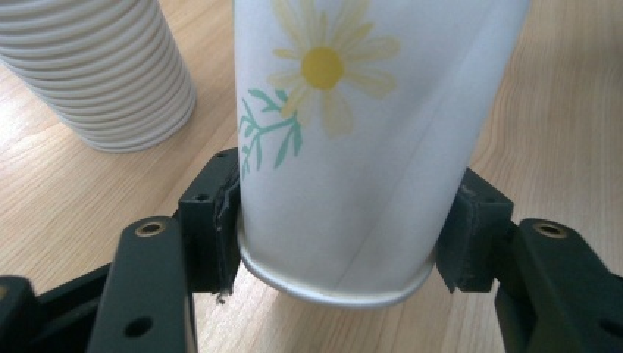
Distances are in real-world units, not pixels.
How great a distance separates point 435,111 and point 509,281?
45 millimetres

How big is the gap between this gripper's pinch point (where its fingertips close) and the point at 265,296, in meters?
0.061

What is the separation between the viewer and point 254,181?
0.233 feet

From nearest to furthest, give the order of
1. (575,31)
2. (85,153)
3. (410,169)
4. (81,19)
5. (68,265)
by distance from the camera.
(410,169)
(81,19)
(68,265)
(85,153)
(575,31)

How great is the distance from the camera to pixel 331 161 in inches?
2.43

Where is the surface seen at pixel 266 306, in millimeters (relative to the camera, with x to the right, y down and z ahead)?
(-19, 54, 132)

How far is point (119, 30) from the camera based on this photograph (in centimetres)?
13.3

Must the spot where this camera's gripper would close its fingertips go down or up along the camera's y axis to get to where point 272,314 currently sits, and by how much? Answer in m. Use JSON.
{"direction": "down", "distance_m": 0.054}

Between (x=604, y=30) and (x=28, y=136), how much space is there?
383 mm

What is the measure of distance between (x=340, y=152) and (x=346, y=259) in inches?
1.04

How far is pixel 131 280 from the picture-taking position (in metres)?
0.057

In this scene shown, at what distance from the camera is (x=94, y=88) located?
14.1 cm

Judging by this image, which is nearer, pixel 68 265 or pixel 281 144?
pixel 281 144

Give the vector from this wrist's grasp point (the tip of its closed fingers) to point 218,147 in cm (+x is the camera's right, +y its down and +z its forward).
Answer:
(-6.2, -1.8, 6.6)

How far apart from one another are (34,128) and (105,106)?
0.080m

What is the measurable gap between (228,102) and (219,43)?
0.201ft

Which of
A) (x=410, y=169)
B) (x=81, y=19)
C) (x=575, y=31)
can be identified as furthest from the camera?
(x=575, y=31)

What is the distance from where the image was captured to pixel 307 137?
0.061 meters

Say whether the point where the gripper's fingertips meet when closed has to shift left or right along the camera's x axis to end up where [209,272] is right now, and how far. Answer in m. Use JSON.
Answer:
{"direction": "left", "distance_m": 0.036}

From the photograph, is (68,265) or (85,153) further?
(85,153)

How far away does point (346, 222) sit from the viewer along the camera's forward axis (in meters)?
0.068

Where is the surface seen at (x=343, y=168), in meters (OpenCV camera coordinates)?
(0.006, -0.002, 0.062)

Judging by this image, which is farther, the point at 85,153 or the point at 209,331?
the point at 85,153

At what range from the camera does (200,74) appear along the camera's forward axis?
0.211 metres

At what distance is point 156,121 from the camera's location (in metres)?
0.171

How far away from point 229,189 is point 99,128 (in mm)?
118

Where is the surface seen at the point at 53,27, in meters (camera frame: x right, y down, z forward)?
(-0.096, -0.055, 0.117)
